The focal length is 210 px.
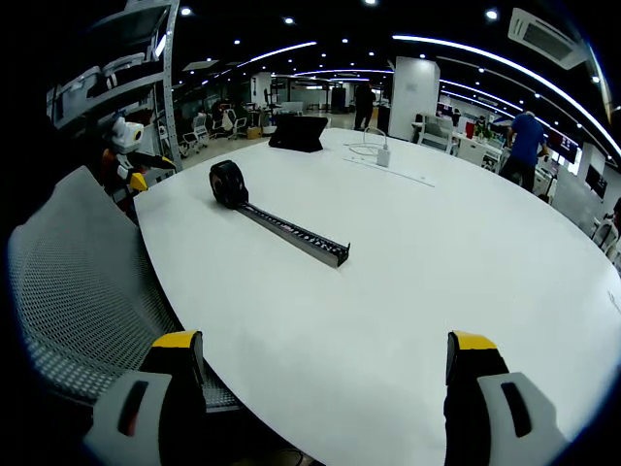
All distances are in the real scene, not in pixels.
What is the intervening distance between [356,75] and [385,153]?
657.4 cm

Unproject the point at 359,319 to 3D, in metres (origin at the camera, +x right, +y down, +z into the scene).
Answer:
(0.043, 0.084, 0.199)

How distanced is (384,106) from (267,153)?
566.2 centimetres

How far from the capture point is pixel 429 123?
2.421 metres

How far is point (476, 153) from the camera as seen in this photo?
228.8 centimetres

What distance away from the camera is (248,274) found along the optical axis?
24.7cm

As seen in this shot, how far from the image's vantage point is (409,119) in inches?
172.86

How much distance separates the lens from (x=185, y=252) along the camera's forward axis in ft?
0.896

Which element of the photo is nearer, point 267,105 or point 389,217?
point 389,217

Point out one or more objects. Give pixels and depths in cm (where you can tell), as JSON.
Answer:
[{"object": "grey mesh chair", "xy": [82, 292]}, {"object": "tape measure", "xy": [228, 183], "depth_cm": 34.0}, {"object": "blade", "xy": [296, 232], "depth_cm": 29.3}]

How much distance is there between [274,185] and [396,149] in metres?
0.622

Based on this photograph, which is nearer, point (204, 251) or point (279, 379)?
point (279, 379)

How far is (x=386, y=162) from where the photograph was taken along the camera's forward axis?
0.555 m

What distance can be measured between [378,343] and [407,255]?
142mm

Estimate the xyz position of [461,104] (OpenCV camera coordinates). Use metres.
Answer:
(4.183, -3.924, 3.962)

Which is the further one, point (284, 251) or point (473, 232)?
point (473, 232)

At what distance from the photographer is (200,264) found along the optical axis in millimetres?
256

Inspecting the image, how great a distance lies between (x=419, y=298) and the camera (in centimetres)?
21.7
